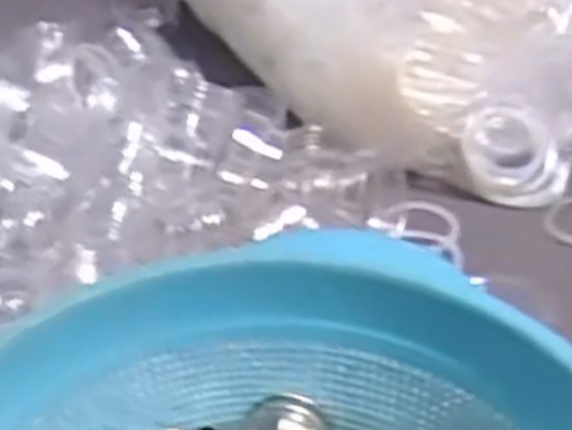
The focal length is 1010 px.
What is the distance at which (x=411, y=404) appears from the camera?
0.451 m

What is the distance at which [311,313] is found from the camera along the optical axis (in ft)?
1.479

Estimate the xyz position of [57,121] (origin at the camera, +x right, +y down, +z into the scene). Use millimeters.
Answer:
(-164, -67, 714)

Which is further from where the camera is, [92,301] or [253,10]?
[253,10]

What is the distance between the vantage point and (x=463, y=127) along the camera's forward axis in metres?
0.722

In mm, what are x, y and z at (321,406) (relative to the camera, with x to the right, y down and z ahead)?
(16, 88, 468)

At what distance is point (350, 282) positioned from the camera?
0.440 m

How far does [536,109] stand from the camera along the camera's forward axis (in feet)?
2.427

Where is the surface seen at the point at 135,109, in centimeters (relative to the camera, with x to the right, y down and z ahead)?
(-11.6, -8.1, 77.5)

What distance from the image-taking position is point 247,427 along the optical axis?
0.478 metres

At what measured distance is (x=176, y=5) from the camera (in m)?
1.012

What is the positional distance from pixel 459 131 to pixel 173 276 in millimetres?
336

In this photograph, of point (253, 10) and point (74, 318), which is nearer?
point (74, 318)

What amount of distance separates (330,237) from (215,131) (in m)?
0.287

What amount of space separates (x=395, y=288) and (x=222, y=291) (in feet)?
0.251

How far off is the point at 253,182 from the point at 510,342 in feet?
1.044

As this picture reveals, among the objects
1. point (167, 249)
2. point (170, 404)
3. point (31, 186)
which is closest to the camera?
point (170, 404)

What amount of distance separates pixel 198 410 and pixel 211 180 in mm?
260

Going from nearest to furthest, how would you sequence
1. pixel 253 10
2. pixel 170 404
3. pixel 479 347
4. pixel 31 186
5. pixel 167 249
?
pixel 479 347 → pixel 170 404 → pixel 167 249 → pixel 31 186 → pixel 253 10

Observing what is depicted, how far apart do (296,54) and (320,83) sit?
0.126 feet

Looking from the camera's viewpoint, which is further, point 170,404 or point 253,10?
point 253,10

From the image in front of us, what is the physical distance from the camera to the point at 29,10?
3.682 feet

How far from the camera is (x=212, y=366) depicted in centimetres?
46.8
